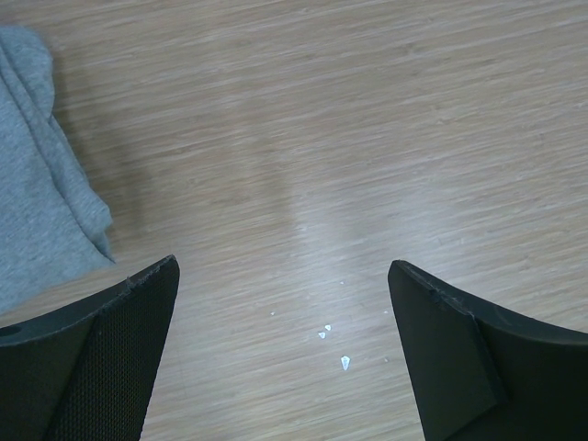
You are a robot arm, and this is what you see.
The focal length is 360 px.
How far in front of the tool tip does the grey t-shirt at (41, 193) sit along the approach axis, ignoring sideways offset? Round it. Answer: Around 0.11 m forward.
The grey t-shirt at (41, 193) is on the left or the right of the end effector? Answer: Pretty sure it's left.
